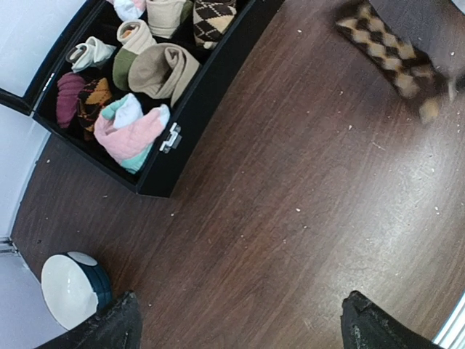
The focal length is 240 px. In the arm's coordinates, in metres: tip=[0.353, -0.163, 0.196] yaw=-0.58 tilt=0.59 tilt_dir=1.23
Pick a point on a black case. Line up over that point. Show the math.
Black case: at (96, 19)
Spot straight below the gripper: (266, 250)
Offset right in the image ≈ -0.244 m
Offset up in the image ≈ 0.327 m
Image right, in the arm's axes = (cos(yaw), sin(yaw)) = (cos(-0.58), sin(-0.58)) = (0.836, -0.548)
Image up, in the arm's axes = (-sin(yaw), cos(yaw)) = (0.548, 0.836)
Move = offset right * image right + offset up * image up = -0.244 * (0.836, -0.548) + 0.327 * (0.548, 0.836) = (-0.025, 0.407) m
New position = tip + move = (0.353, -0.163) + (-0.025, 0.407) = (0.328, 0.244) m
Length of the move = sqrt((-0.025)^2 + 0.407^2) = 0.408 m
Lined up to begin with (within 0.02 m)? 0.408 >= 0.02, so no
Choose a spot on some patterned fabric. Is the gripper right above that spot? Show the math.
Patterned fabric: at (213, 16)
Spot straight below the gripper: (266, 250)
Offset right in the image ≈ -0.049 m
Offset up in the image ≈ 0.263 m
Image right, in the arm's axes = (cos(yaw), sin(yaw)) = (cos(-0.58), sin(-0.58)) = (0.836, -0.548)
Image up, in the arm's axes = (-sin(yaw), cos(yaw)) = (0.548, 0.836)
Move = offset right * image right + offset up * image up = -0.049 * (0.836, -0.548) + 0.263 * (0.548, 0.836) = (0.103, 0.247) m
New position = tip + move = (0.353, -0.163) + (0.103, 0.247) = (0.456, 0.084) m
Length of the move = sqrt(0.103^2 + 0.247^2) = 0.268 m
Lined up (within 0.02 m)? 0.268 >= 0.02, so no
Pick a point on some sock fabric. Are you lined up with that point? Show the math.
Sock fabric: at (133, 34)
Spot straight below the gripper: (266, 250)
Offset right in the image ≈ -0.146 m
Offset up in the image ≈ 0.248 m
Image right, in the arm's axes = (cos(yaw), sin(yaw)) = (cos(-0.58), sin(-0.58)) = (0.836, -0.548)
Image up, in the arm's axes = (-sin(yaw), cos(yaw)) = (0.548, 0.836)
Move = offset right * image right + offset up * image up = -0.146 * (0.836, -0.548) + 0.248 * (0.548, 0.836) = (0.014, 0.287) m
New position = tip + move = (0.353, -0.163) + (0.014, 0.287) = (0.367, 0.124) m
Length of the move = sqrt(0.014^2 + 0.287^2) = 0.287 m
Lined up (within 0.02 m)? 0.287 >= 0.02, so no
